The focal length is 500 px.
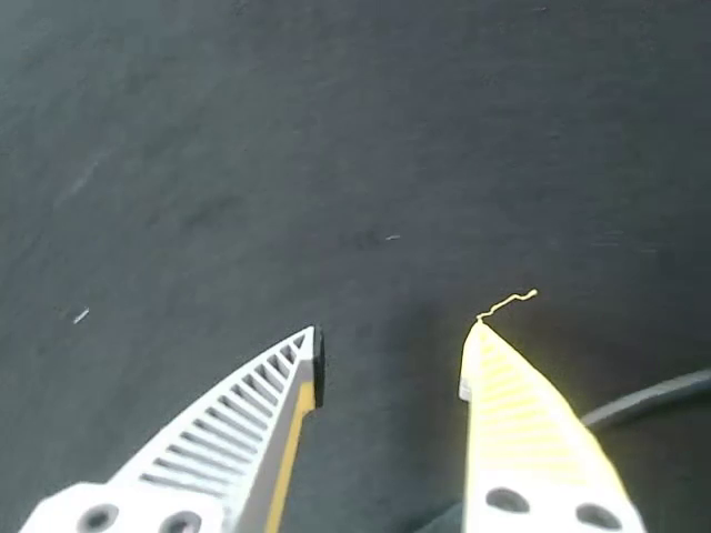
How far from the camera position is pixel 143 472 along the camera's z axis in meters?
0.08

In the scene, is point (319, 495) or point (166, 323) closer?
point (319, 495)

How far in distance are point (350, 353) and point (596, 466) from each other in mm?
90

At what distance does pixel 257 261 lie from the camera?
0.18 metres

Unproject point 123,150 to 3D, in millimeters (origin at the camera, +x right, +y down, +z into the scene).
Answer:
(-86, -43, 199)

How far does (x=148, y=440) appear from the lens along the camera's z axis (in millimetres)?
173

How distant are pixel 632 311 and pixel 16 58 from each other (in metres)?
0.26

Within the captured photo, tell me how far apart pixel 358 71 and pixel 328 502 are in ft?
0.47

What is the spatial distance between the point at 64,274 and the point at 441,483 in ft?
0.51

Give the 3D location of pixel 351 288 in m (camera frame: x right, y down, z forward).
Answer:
(0.003, 0.009, 0.166)

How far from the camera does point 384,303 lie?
163 millimetres

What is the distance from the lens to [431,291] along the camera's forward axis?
16.0 cm

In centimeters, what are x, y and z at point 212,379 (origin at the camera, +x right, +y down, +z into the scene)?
(-4.4, 4.0, 17.2)

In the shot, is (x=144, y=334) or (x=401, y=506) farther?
(x=144, y=334)

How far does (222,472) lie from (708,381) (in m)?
0.13

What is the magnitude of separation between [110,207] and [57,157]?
0.117 feet

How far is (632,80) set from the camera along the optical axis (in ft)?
0.52

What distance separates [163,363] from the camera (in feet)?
0.58

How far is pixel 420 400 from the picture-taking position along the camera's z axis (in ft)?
0.51

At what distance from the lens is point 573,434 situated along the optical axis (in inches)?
3.48

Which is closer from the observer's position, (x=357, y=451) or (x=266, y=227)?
(x=357, y=451)
